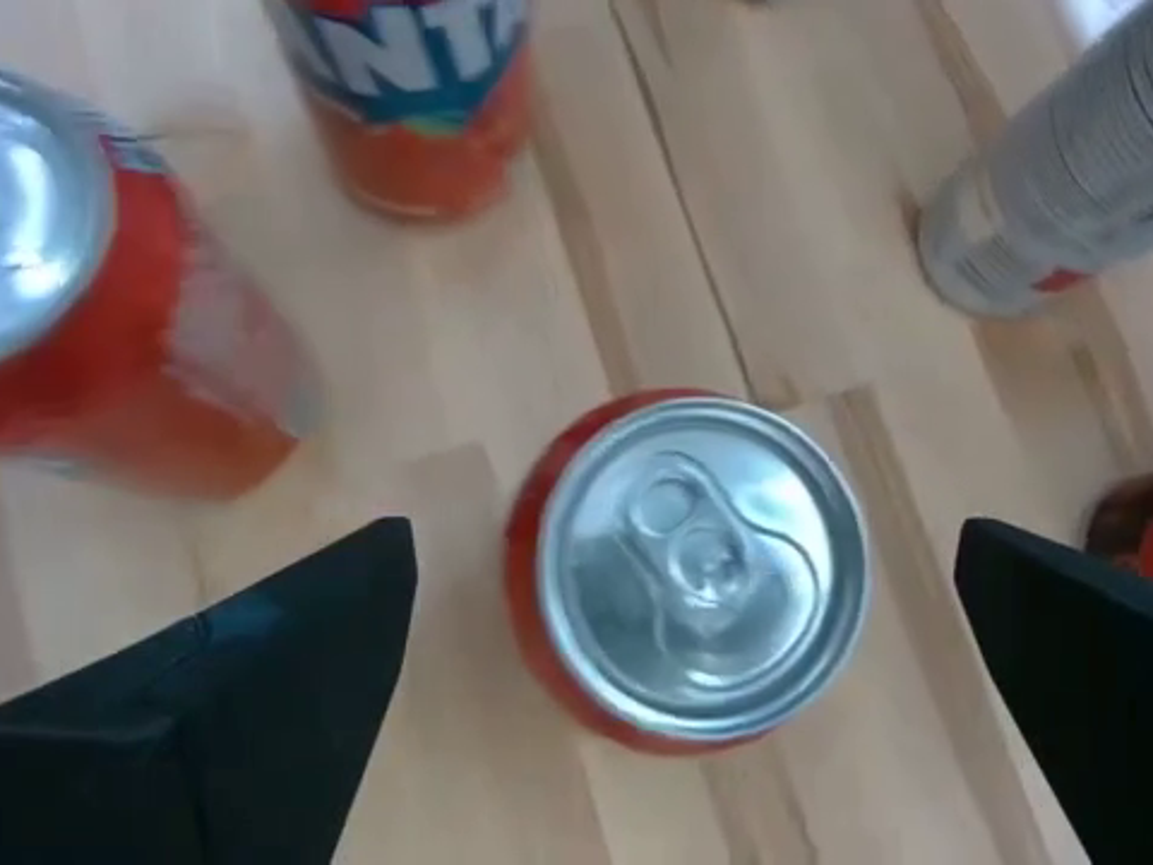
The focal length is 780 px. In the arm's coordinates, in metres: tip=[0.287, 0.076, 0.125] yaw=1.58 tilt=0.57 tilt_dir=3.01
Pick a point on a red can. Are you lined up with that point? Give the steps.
Red can: at (693, 570)
Spot straight below the gripper: (690, 560)
Error right in the image ≈ 0.000 m
Error up in the image ≈ -0.002 m
Image right, in the arm's axes = (cos(yaw), sin(yaw)) = (cos(1.58), sin(1.58)) = (-0.009, 1.000)
Image up, in the arm's axes = (-sin(yaw), cos(yaw)) = (-1.000, -0.009)
Move = error right · image right + error up · image up = 0.000 · (-0.009, 1.000) + (-0.002) · (-1.000, -0.009) = (0.002, 0.000) m
Target = tip + move = (0.287, 0.076) + (0.002, 0.000) = (0.289, 0.076) m
Length of the move = √(0.002² + 0.000²) = 0.002 m
Lined up (within 0.02 m)? 0.002 < 0.02, so yes
